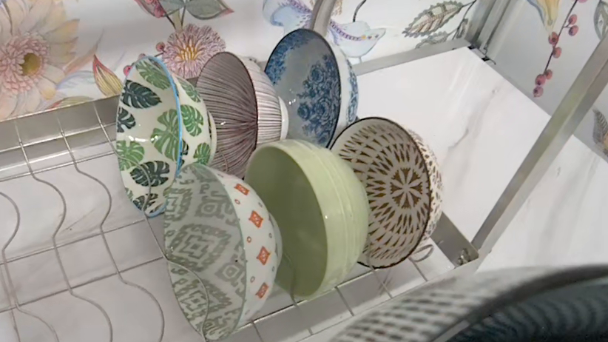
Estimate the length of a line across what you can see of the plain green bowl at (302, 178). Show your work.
Physical size ≈ 9.9 cm
Edges: (290, 140), (336, 285)
Apparent size = sqrt((336 - 290)^2 + (285 - 140)^2) = 152 px
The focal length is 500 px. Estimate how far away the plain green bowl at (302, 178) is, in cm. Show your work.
Distance from the camera = focal length * physical size / apparent size = 500 * 9.9 / 152 = 32.6 cm
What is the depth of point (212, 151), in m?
0.415
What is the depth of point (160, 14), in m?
0.533
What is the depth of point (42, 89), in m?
0.522
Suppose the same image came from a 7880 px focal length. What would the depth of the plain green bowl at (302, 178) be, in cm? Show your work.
Distance from the camera = focal length * physical size / apparent size = 7880 * 9.9 / 152 = 513.2 cm
